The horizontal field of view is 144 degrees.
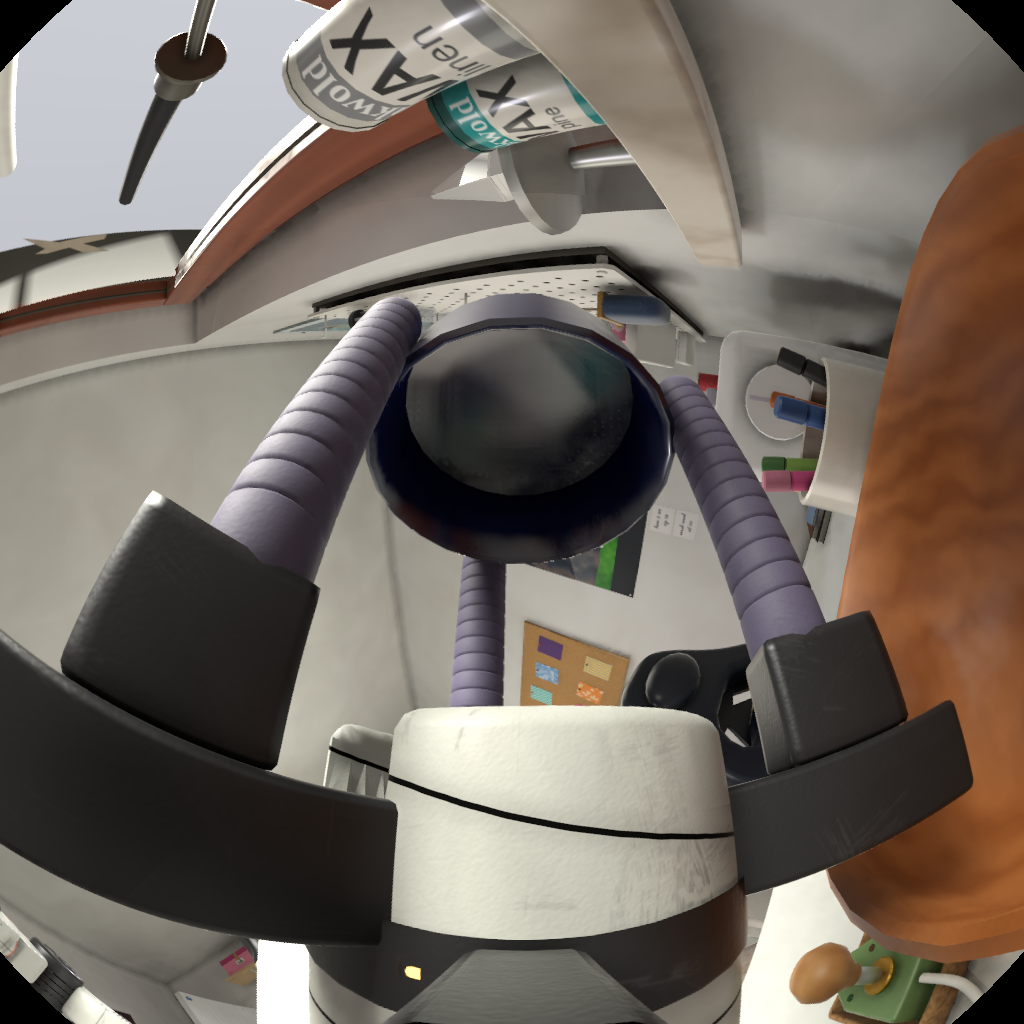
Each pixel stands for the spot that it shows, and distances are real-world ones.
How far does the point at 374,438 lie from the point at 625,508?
85mm

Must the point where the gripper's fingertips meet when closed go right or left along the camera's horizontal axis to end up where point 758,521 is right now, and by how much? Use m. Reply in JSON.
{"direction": "right", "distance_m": 0.048}

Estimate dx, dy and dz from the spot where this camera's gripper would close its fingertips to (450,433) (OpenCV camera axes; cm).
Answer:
(-2.7, 0.3, 1.5)

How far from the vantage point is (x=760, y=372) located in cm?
29.9

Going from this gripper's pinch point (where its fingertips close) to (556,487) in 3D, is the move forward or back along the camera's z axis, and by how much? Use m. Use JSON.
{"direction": "forward", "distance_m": 0.028}

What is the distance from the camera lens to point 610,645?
143.1 centimetres

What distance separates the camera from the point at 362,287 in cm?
52.3

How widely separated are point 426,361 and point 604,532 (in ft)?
0.277

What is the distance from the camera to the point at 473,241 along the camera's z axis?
0.334 meters

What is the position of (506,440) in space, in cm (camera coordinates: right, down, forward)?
(-0.2, -2.8, 15.5)

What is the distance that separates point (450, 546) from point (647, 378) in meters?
0.087

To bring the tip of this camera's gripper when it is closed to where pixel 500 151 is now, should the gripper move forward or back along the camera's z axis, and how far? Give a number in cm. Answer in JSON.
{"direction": "forward", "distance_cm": 2.4}

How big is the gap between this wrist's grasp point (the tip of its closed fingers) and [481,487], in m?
0.040

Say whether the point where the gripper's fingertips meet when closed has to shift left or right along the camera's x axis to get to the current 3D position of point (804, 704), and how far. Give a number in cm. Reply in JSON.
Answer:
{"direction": "right", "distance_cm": 4.4}

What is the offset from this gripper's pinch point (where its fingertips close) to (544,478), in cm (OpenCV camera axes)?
(1.0, 2.0, 2.8)

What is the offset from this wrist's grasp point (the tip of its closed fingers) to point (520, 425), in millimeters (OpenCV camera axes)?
(0, 1, 13)

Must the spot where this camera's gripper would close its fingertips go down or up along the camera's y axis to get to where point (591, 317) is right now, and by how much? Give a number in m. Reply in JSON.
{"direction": "up", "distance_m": 0.022}

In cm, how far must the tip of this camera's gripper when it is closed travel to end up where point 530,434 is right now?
1.7

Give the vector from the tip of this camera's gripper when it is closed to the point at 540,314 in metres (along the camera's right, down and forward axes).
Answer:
(0.003, -0.012, -0.050)

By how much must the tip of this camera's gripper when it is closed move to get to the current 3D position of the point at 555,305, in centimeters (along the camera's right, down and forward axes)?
(0.8, -2.2, -3.7)
